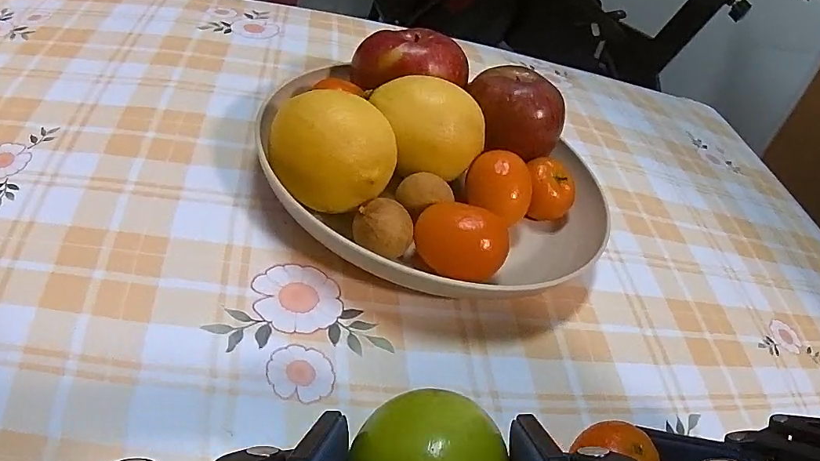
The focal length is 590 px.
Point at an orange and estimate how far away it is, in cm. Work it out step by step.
Pixel: (461, 242)
Edges: (414, 234), (509, 249)
Apparent span = √((509 − 414)² + (249 − 234)²) = 96 px
Actual span ≈ 4.3 cm
Distance from the camera = focal length × actual span ÷ apparent span = 590 × 4.3 ÷ 96 = 26.4 cm
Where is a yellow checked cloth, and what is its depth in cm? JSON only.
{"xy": [60, 274], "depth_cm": 21.2}
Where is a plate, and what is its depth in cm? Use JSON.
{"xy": [548, 256], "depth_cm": 30.7}
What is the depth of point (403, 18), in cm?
143.2
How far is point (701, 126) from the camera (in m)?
0.56
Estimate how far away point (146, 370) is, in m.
0.20
